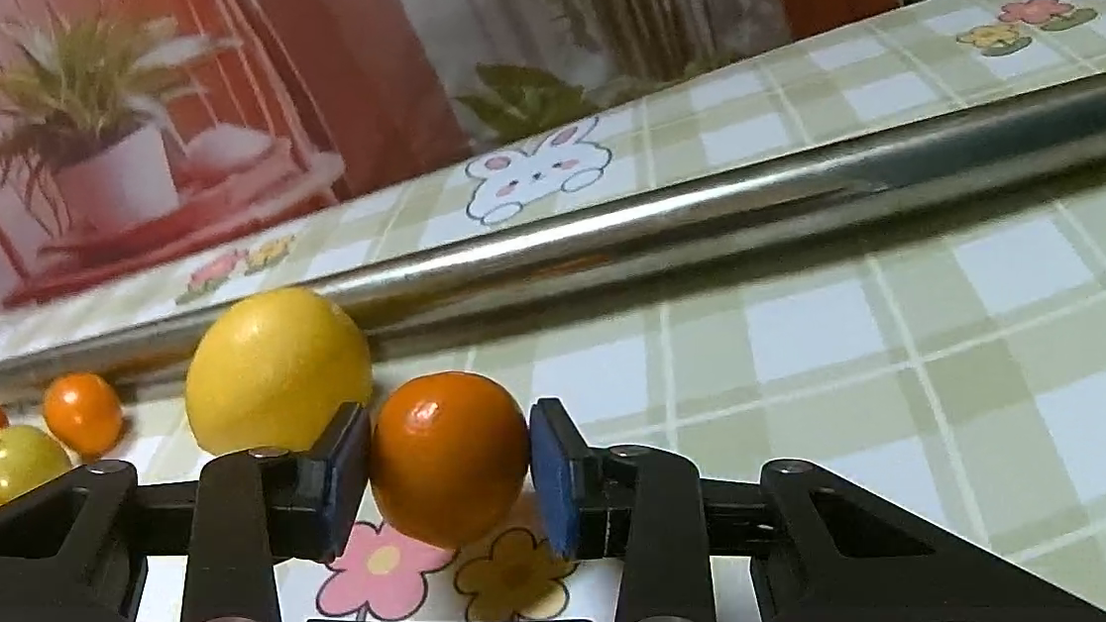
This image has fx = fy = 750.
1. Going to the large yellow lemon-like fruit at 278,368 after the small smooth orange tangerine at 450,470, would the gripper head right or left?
left
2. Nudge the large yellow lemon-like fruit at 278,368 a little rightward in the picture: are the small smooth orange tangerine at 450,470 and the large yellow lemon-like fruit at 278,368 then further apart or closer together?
closer together
